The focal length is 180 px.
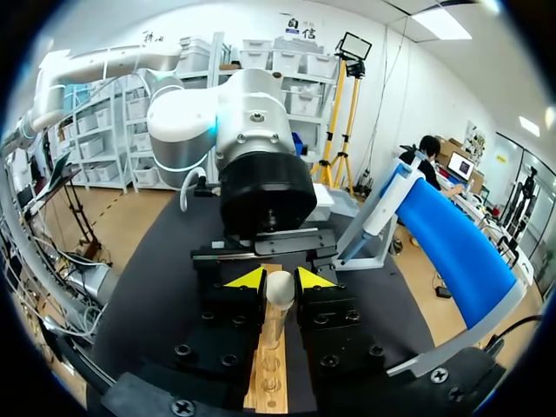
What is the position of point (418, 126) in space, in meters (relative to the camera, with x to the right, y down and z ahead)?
(2.153, -1.209, 2.109)

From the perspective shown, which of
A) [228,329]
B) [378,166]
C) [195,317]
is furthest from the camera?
[378,166]

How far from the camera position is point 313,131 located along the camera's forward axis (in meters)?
2.186

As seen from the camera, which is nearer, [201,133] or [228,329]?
[228,329]

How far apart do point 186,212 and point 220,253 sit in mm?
441

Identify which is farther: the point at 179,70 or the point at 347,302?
the point at 179,70

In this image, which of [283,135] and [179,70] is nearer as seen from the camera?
[283,135]

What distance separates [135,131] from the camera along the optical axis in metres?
1.851

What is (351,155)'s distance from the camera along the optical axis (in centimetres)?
235.6

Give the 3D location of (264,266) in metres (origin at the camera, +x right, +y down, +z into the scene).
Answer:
(-0.028, 0.104, 0.289)

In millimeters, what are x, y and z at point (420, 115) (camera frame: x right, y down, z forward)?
(2164, -1363, 2016)

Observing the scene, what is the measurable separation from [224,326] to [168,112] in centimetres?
23.4

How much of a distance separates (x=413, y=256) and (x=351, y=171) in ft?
4.822

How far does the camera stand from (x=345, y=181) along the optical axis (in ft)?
8.164

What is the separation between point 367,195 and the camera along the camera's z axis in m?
2.446

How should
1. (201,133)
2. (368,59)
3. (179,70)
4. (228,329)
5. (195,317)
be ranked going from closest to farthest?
(228,329)
(201,133)
(195,317)
(179,70)
(368,59)

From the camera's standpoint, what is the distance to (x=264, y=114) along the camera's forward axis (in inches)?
7.30

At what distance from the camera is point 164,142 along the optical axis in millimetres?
195

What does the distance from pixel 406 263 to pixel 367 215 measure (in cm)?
159.8

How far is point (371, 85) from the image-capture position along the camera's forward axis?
1830 millimetres

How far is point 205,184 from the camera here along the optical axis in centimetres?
18.7

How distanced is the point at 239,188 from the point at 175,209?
52.6 cm

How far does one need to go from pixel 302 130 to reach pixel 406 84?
70.08 inches
